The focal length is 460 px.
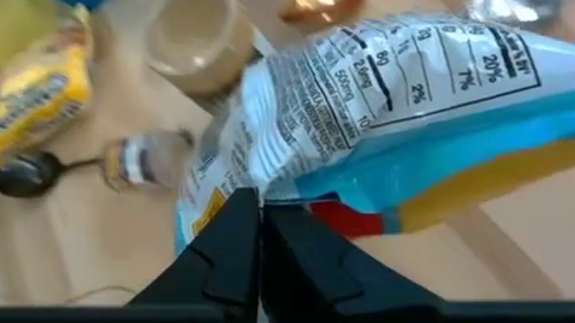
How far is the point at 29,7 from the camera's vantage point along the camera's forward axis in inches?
15.78

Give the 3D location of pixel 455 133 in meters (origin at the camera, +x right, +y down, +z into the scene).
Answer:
(0.033, -0.006, 0.098)

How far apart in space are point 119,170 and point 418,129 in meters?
0.262

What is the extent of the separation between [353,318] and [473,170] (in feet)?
0.179

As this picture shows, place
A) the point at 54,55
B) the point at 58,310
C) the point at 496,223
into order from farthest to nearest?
the point at 54,55, the point at 496,223, the point at 58,310

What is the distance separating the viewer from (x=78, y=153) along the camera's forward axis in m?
0.389

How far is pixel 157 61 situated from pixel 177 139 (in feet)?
0.346

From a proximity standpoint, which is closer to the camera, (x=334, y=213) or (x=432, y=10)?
(x=334, y=213)

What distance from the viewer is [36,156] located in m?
0.379

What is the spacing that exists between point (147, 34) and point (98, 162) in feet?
0.561

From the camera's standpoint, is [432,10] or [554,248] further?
[432,10]

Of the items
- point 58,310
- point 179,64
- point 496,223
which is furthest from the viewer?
point 496,223

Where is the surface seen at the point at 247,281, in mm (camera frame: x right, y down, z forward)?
(-6, 17, 66)

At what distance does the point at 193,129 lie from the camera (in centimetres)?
35.0

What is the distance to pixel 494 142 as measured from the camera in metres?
0.098

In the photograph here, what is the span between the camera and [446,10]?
0.998 ft

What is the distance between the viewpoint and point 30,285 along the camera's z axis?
36.3 centimetres

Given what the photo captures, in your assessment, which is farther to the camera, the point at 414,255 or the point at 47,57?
the point at 47,57

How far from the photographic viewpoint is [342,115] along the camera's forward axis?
0.320 feet

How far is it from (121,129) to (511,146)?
0.338m

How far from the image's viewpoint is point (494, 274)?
0.253 metres

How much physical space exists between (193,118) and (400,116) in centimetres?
27.5

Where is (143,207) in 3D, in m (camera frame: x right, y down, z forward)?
(-0.111, 0.035, 0.345)
